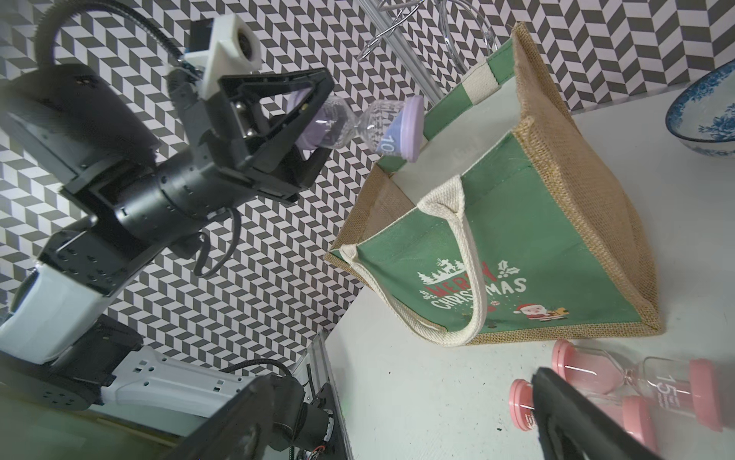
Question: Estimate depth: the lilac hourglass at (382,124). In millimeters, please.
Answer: 222 millimeters

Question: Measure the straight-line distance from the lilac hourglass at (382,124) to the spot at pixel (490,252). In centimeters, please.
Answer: 13.9 centimeters

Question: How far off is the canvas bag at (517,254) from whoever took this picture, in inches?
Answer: 8.5 inches

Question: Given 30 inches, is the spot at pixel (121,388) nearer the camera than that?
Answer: yep

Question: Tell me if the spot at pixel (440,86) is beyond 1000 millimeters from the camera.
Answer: nope

